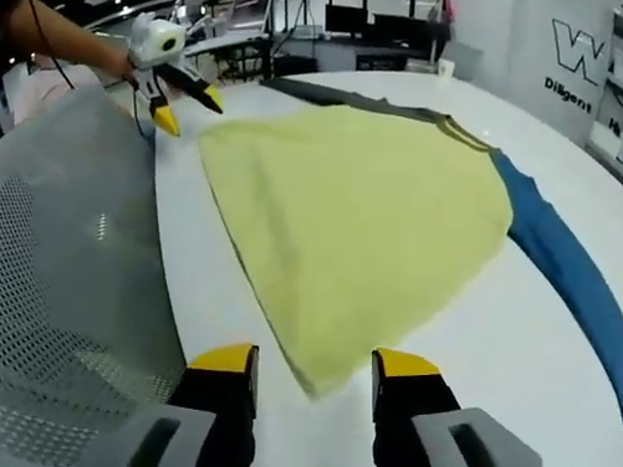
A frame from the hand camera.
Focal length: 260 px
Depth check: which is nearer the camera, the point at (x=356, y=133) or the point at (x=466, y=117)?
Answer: point at (x=356, y=133)
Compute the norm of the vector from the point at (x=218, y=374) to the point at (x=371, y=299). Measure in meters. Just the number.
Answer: 0.118
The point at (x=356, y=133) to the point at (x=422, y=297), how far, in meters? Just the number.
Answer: 0.261
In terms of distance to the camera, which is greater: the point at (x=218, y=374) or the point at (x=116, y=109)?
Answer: point at (x=116, y=109)
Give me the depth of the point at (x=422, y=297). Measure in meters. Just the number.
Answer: 0.171
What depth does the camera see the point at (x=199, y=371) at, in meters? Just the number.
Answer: 0.078
